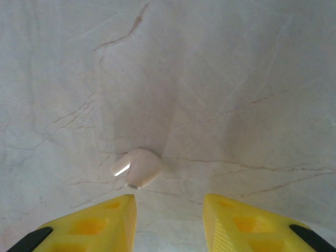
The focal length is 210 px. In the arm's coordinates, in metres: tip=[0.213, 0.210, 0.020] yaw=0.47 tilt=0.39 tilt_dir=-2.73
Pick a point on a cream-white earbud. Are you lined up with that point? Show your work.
Cream-white earbud: at (136, 168)
Where the gripper would land: (176, 189)
Offset right in the picture ≈ -0.018 m
Offset up in the picture ≈ 0.011 m
Picture right, in the arm's axes = (cos(yaw), sin(yaw)) = (cos(0.47), sin(0.47)) = (0.892, 0.453)
Picture up, in the arm's axes = (-sin(yaw), cos(yaw)) = (-0.453, 0.892)
Move = offset right × picture right + offset up × picture up = -0.018 × (0.892, 0.453) + 0.011 × (-0.453, 0.892) = (-0.021, 0.002) m
Target = tip + move = (0.213, 0.210) + (-0.021, 0.002) = (0.192, 0.212) m
Length of the move = √((-0.021)² + 0.002²) = 0.021 m
Lined up (within 0.02 m)? 0.021 ≥ 0.02, so no
